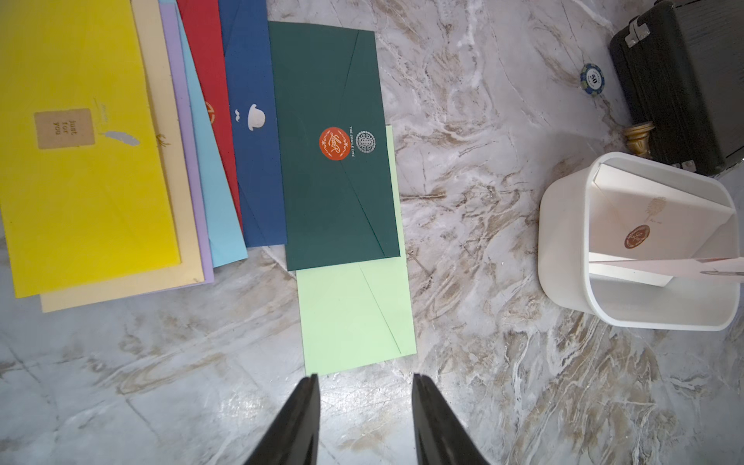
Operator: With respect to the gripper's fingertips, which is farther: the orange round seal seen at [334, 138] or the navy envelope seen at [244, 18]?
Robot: The navy envelope.
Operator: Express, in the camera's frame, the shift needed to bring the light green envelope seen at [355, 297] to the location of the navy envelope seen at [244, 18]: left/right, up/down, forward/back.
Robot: Left by 0.100 m, then up by 0.242 m, then back by 0.014 m.
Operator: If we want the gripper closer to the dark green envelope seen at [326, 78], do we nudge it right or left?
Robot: Left.
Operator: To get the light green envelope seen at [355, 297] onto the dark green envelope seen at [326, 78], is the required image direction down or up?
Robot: Up.
